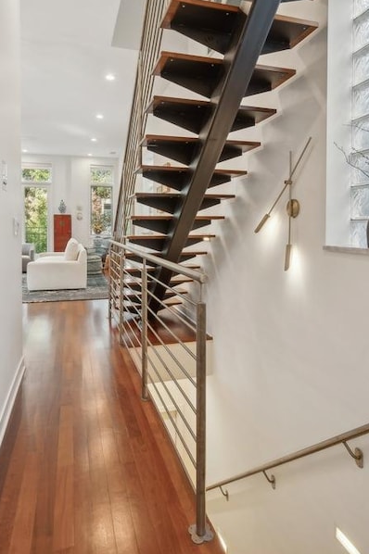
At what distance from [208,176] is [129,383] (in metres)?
1.73

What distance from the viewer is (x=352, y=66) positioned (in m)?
2.04

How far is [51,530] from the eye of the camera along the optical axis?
1.62m

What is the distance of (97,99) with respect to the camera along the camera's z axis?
617cm

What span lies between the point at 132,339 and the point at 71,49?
12.5 feet

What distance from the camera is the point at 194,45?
466cm

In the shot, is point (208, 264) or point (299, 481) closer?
point (299, 481)

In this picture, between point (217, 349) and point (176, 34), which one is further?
point (176, 34)

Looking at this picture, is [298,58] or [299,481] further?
[299,481]

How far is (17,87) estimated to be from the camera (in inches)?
108

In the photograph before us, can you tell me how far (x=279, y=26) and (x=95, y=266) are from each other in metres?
7.81

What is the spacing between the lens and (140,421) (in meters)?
2.44

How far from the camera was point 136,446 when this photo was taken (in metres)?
2.18

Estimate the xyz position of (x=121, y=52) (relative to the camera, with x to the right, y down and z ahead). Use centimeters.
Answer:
(-84, -304, 459)

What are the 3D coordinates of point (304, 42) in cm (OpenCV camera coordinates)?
(76, -150, 217)

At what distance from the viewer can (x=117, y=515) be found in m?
1.70

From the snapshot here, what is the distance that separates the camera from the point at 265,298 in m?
2.89

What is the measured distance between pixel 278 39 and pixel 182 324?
10.1 feet

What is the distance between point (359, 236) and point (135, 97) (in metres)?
2.38

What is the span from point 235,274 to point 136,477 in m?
1.88

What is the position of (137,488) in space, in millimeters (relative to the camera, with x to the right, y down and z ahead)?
(-224, 984, 1859)

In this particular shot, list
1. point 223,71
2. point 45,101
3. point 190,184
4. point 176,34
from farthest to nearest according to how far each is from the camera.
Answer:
point 45,101 → point 176,34 → point 190,184 → point 223,71

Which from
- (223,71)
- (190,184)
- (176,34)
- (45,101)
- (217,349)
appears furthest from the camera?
(45,101)
